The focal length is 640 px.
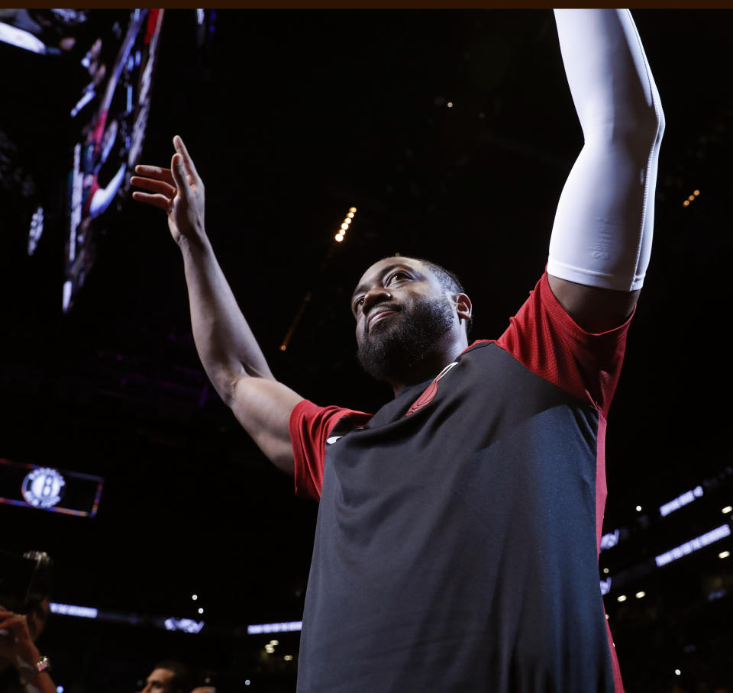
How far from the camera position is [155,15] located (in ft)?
9.21

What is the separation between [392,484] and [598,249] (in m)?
0.42

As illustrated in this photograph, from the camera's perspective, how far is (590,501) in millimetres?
848

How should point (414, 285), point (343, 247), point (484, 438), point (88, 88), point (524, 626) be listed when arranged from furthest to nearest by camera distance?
point (343, 247) → point (88, 88) → point (414, 285) → point (484, 438) → point (524, 626)

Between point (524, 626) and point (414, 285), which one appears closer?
point (524, 626)

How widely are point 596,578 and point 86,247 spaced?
10.9ft

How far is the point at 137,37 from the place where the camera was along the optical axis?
3104mm

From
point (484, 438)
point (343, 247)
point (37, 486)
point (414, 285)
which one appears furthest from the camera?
point (37, 486)

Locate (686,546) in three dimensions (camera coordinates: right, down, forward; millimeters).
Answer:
(3603, 2255, 7180)

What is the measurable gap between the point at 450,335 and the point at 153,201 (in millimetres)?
780

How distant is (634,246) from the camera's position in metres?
0.83

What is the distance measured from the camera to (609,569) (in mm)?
8062

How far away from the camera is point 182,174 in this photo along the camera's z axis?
4.91 ft

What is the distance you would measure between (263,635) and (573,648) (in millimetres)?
13404

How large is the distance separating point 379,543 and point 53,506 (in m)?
7.96

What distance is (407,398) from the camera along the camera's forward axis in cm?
110

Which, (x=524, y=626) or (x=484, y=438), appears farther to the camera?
(x=484, y=438)

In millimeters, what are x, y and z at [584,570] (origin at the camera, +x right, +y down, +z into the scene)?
(269, 277, 788)

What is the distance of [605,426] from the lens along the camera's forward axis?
3.08 feet

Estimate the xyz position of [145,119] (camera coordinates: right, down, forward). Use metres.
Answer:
(-0.98, -1.00, 2.82)

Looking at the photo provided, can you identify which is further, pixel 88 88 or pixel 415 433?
pixel 88 88

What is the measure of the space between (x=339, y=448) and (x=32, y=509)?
890 centimetres

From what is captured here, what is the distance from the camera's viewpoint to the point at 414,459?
917 millimetres
